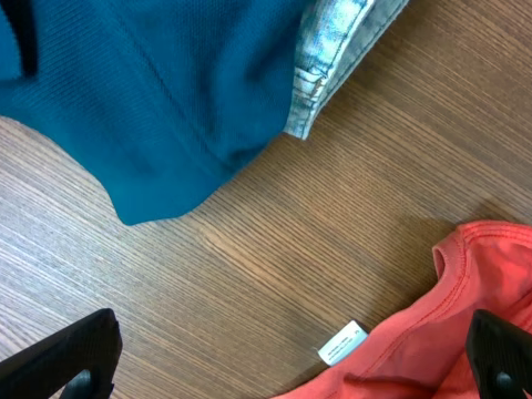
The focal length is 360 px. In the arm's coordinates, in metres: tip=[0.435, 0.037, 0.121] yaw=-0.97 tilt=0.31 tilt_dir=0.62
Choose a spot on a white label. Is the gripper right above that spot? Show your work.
White label: at (348, 338)
Going straight down, the gripper lands at: (296, 224)
Offset right in the image ≈ 0.035 m
Offset up in the image ≈ -0.076 m
Image right, in the arm's axes = (cos(yaw), sin(yaw)) = (cos(-0.97), sin(-0.97)) = (0.565, -0.825)
Image up, in the arm's axes = (-sin(yaw), cos(yaw)) = (0.825, 0.565)
Move = offset right · image right + offset up · image up = 0.035 · (0.565, -0.825) + (-0.076) · (0.825, 0.565) = (-0.043, -0.072) m
Goal = tip + move = (0.435, 0.037) + (-0.043, -0.072) = (0.392, -0.035) m
Length of the move = √((-0.043)² + (-0.072)²) = 0.084 m
Lined up (within 0.02 m)? 0.084 ≥ 0.02, so no
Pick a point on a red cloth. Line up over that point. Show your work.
Red cloth: at (511, 269)
Going straight down, the gripper lands at: (296, 224)
Offset right in the image ≈ 0.133 m
Offset up in the image ≈ -0.026 m
Image right, in the arm's axes = (cos(yaw), sin(yaw)) = (cos(-0.97), sin(-0.97)) = (0.565, -0.825)
Image up, in the arm's axes = (-sin(yaw), cos(yaw)) = (0.825, 0.565)
Move = offset right · image right + offset up · image up = 0.133 · (0.565, -0.825) + (-0.026) · (0.825, 0.565) = (0.054, -0.124) m
Goal = tip + move = (0.435, 0.037) + (0.054, -0.124) = (0.489, -0.087) m
Length of the move = √(0.054² + (-0.124)²) = 0.135 m
Already lined up (within 0.02 m)? 0.135 ≥ 0.02, so no
